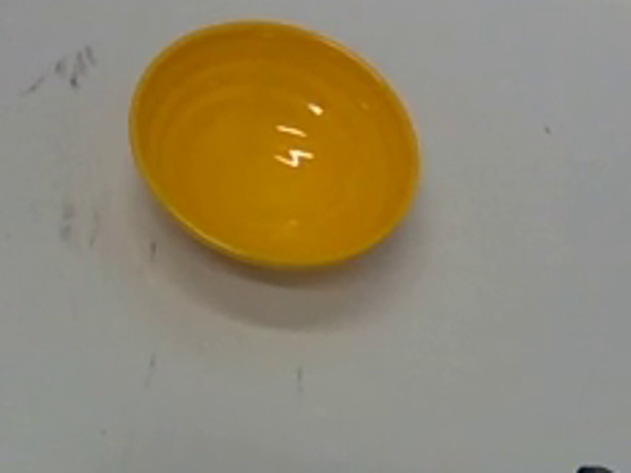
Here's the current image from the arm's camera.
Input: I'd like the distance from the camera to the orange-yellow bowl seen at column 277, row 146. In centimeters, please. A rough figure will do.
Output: ~49cm
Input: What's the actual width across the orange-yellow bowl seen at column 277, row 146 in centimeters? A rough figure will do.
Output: ~13cm
